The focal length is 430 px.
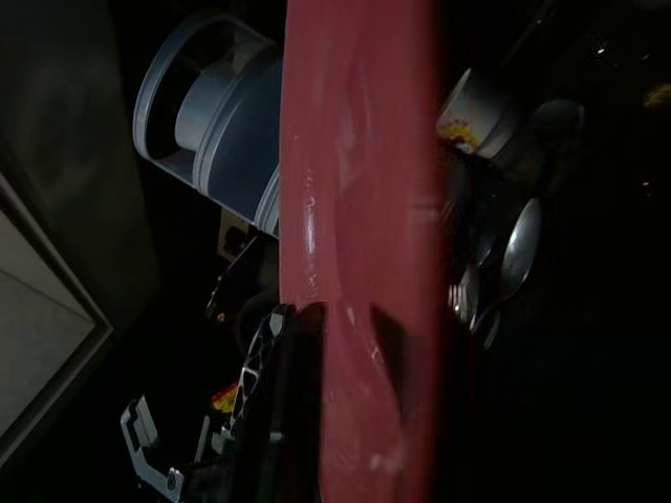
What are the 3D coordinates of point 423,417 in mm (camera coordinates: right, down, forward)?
(15, 29, 70)

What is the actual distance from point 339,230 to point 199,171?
1.685ft

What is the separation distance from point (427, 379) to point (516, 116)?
47.0 centimetres

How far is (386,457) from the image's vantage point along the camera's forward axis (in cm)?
7.3

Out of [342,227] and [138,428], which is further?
[138,428]

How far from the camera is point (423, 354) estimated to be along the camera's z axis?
72 millimetres

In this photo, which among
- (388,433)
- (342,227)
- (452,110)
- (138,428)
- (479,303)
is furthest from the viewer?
(452,110)

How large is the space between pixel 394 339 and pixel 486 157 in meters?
0.475

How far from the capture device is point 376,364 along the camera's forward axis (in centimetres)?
7.7

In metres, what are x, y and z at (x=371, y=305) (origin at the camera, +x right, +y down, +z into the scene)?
(0.007, 0.012, 0.081)

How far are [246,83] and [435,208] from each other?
0.520 m

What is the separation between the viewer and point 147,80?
55.0 centimetres

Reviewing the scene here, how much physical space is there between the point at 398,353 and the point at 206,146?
536 millimetres

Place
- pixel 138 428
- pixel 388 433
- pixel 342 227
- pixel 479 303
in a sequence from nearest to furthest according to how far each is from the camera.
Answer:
pixel 388 433 < pixel 342 227 < pixel 138 428 < pixel 479 303

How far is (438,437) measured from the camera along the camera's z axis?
0.069 m

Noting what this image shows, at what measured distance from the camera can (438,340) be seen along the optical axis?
0.233 feet

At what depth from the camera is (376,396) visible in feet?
0.248

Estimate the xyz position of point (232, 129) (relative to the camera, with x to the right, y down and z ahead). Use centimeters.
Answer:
(-12.8, -14.5, 54.7)

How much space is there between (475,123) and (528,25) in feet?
0.366

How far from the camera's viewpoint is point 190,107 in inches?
21.98

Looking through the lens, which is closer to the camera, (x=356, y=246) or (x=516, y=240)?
(x=356, y=246)

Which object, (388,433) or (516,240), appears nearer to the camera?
(388,433)

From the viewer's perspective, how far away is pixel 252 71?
53.9 cm
